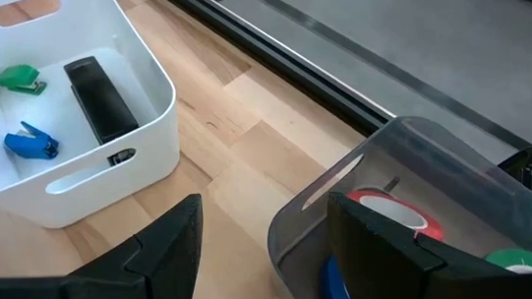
Q: For someone standing behind the camera and looking the same way, is the tape to their right or left?
a: left
b: right
A: b
Q: Would a gripper entering from the left border of the photo reach the tape sooner than one entering from the right border?
a: no
b: yes
A: a
